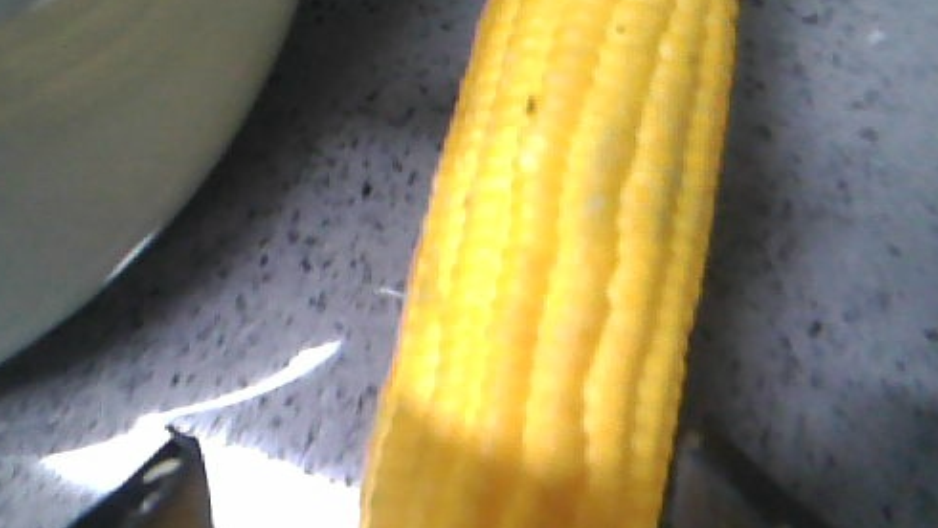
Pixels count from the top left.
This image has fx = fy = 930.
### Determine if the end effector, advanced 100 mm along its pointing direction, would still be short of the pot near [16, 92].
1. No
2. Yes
1

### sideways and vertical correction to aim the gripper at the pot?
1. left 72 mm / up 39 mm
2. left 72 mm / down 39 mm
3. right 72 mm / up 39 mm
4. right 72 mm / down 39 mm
1

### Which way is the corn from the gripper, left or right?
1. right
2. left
1

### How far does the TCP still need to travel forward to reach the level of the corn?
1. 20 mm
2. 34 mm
2

